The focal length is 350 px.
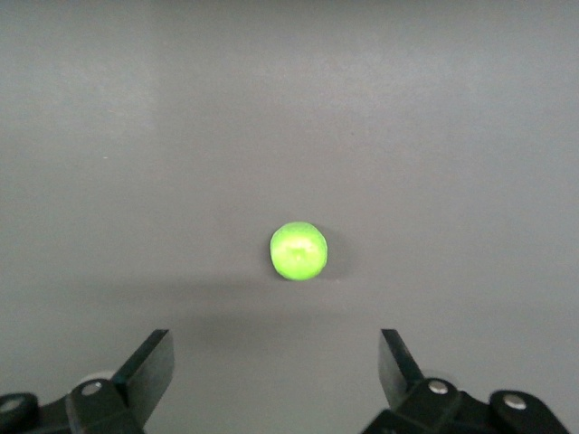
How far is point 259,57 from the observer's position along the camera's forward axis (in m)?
0.464

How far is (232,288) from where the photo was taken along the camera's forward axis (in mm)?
505

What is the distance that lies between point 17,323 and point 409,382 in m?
0.615

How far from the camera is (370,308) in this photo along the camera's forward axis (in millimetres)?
503

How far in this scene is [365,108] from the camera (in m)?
0.469

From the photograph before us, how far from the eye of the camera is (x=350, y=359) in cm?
51.4

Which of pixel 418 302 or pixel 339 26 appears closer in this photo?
pixel 339 26

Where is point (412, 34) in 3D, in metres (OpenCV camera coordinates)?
(0.159, -0.241, 0.456)

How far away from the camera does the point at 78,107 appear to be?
47.8 cm

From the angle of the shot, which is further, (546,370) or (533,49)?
(546,370)

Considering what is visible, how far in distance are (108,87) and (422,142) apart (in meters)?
0.435

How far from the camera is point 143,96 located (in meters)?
0.474

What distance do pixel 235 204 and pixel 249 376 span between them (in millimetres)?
258

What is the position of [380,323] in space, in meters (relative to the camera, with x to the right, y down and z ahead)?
(0.128, 0.152, 0.506)

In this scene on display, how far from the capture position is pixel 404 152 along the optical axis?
1.558ft

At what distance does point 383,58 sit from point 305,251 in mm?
275

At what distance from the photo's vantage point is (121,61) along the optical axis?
46.9 cm

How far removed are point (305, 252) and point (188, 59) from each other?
0.301 metres

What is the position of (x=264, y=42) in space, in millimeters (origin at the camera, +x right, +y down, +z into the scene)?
(-36, -234, 462)

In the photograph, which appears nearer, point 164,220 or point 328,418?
point 164,220

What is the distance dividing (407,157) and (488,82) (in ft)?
0.469
